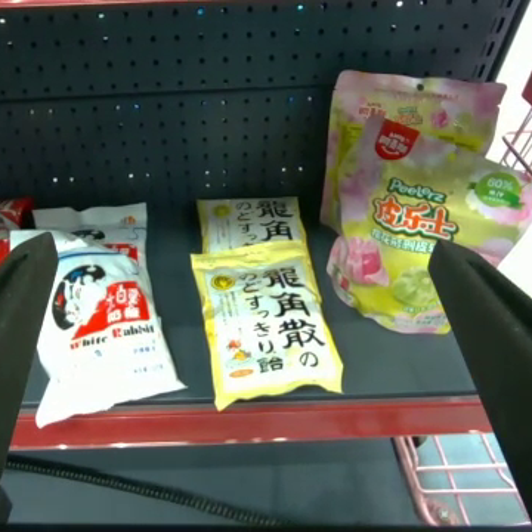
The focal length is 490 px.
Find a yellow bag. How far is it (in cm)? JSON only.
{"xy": [275, 355], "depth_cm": 41.1}
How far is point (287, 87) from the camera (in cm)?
45.6
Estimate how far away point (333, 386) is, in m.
0.405
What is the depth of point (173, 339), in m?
0.440
